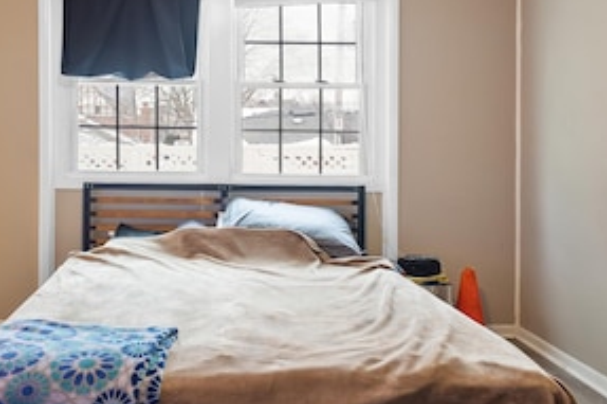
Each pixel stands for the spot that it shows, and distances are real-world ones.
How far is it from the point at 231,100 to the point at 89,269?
1.66m

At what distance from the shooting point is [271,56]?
4.57 metres

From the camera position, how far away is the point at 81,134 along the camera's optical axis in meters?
4.40

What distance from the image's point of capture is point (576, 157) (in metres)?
3.90

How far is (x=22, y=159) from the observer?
4.16m

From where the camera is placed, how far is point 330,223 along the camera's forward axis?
4057mm

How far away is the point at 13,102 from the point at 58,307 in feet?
6.92

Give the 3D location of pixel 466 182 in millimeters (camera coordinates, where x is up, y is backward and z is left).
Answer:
(108, -4548, -977)

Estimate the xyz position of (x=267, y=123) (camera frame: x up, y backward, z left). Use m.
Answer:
(0.49, -4.55, 0.25)

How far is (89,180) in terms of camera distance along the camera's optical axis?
431 cm

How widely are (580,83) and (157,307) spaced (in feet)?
8.23

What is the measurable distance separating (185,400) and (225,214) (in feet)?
8.02

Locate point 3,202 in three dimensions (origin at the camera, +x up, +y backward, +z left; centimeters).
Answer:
(0, -415, 184)

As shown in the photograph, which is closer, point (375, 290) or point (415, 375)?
point (415, 375)

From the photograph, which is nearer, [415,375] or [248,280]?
[415,375]

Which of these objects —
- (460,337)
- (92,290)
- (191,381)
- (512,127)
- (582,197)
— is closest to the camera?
(191,381)

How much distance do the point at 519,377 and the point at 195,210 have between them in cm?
277

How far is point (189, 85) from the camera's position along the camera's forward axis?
4.47 m

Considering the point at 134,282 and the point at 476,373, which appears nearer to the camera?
the point at 476,373

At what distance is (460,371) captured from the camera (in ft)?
6.37

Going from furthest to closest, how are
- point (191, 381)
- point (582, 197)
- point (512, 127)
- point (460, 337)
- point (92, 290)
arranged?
point (512, 127), point (582, 197), point (92, 290), point (460, 337), point (191, 381)

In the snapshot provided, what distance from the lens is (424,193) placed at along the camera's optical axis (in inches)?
178

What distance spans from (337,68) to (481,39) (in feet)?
2.87
